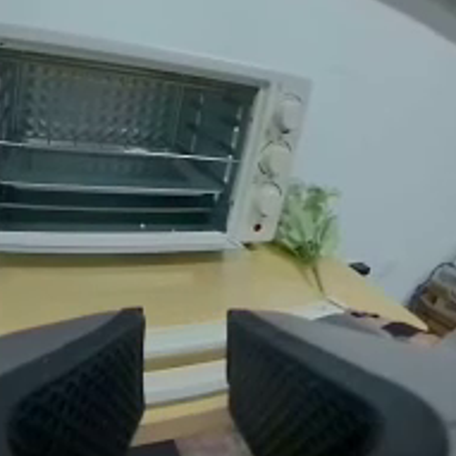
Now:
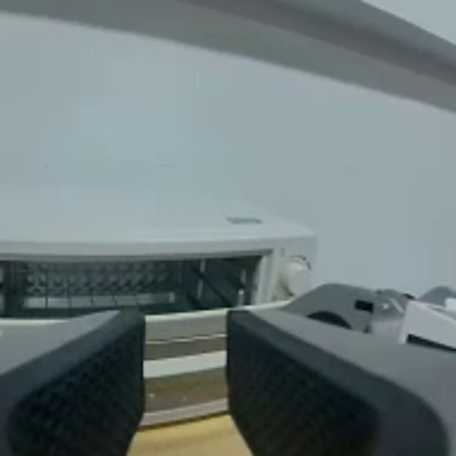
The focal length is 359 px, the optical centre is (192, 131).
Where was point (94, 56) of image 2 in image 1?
out of view
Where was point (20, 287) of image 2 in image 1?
[20, 129]
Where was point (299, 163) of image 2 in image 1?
[297, 57]
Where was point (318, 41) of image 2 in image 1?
out of view
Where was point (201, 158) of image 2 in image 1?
[204, 35]
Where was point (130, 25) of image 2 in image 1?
out of view
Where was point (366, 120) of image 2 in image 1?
[365, 29]
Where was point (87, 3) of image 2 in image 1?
out of view
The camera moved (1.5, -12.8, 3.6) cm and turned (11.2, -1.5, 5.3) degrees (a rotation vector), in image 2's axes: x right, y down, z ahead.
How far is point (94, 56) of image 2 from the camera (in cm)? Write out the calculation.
Same point in image 1: out of view, so can't triangulate
Depth by eye ≈ 75.1 cm
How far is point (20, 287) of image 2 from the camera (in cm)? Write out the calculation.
Same point in image 1: (20, 129)
Lens distortion: too large to triangulate
Depth by eye ≈ 55.2 cm
